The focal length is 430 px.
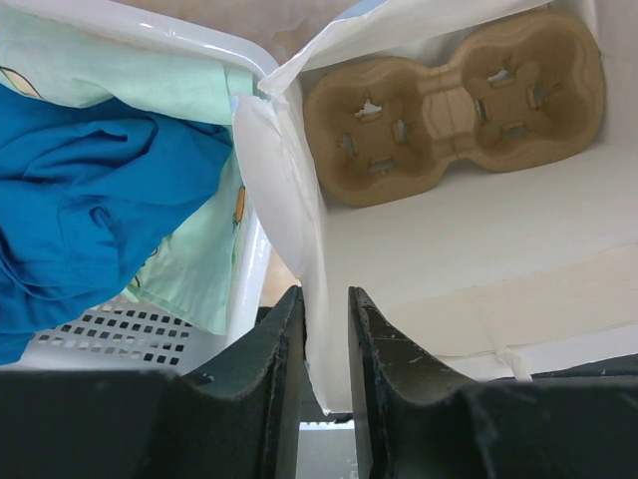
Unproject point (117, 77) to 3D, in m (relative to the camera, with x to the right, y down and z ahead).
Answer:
(-0.114, -0.092, 0.244)

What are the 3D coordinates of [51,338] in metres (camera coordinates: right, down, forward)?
(-0.215, 0.080, 0.346)

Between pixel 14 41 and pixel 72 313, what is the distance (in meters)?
0.20

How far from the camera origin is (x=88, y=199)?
29.7 cm

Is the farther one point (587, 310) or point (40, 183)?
point (40, 183)

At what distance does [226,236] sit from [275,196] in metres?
0.24

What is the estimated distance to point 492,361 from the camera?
0.15 meters

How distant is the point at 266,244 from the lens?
29.9 cm

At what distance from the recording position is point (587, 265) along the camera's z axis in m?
0.18

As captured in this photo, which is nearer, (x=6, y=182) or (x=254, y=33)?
(x=6, y=182)

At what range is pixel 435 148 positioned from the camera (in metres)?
0.26

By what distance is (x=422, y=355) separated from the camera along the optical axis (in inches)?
3.48

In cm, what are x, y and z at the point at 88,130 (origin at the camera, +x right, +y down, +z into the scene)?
(-14.5, -6.8, 27.0)

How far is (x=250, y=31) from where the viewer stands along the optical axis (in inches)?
13.48

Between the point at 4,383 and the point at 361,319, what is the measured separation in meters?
0.09

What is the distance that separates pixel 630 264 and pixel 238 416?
0.618 ft

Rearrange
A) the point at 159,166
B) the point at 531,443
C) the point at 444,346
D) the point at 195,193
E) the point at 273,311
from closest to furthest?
1. the point at 531,443
2. the point at 273,311
3. the point at 444,346
4. the point at 159,166
5. the point at 195,193

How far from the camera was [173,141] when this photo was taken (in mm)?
297

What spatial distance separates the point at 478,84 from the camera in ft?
0.83

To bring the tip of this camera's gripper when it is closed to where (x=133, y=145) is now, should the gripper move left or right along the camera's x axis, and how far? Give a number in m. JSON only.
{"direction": "left", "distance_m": 0.123}

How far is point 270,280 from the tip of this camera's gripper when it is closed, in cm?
28.2

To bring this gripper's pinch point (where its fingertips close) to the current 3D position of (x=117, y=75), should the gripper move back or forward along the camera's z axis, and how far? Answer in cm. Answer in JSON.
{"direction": "forward", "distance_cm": 9.5}

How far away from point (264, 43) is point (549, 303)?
287 mm

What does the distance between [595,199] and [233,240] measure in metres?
0.24

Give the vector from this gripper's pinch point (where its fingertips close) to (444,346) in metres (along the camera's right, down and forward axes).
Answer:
(0.045, 0.021, 0.013)

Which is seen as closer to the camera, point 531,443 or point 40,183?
point 531,443

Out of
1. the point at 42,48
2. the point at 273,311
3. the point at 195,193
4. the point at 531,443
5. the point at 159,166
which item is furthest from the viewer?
the point at 195,193
